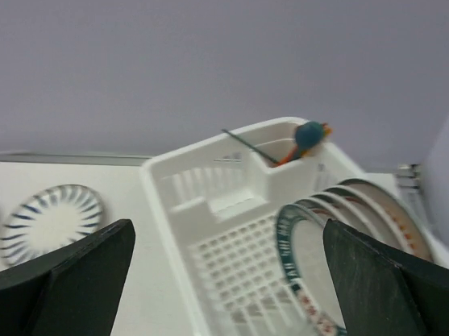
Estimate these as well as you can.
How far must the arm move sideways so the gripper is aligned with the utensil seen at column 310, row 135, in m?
Maybe 0.132 meters to the right.

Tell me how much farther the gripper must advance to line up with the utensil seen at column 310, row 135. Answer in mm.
Around 307 millimeters to go.

